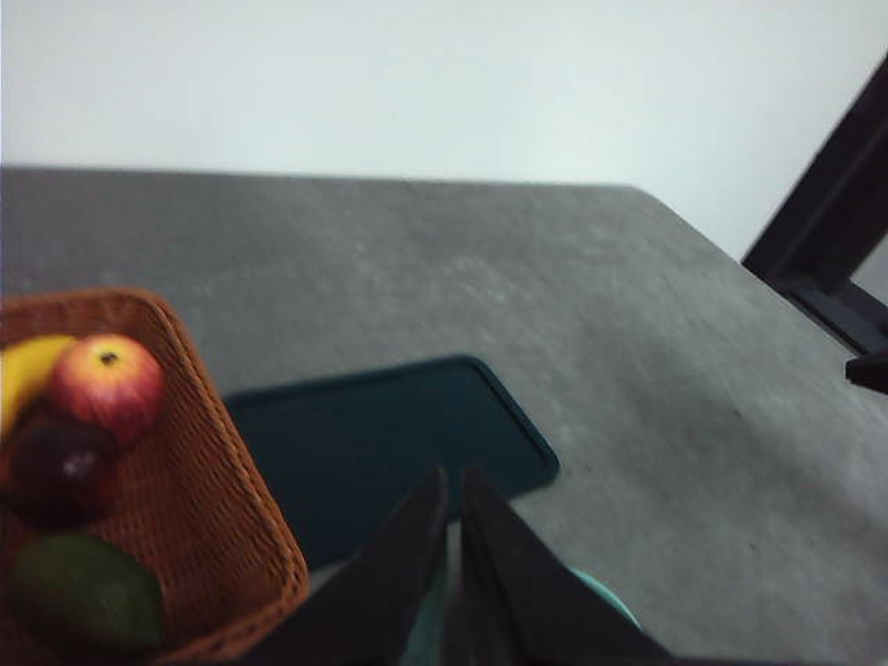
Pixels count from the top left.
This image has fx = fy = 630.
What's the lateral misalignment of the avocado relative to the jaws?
Left: 18.9 cm.
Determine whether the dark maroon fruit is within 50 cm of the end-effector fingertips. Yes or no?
Yes.
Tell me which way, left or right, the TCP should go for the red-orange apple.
Left.
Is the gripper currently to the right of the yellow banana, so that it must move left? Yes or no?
Yes.
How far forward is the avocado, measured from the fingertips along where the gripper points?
15.1 cm.
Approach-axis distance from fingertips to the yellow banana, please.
27.3 cm.
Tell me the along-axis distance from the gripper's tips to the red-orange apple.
25.3 cm.
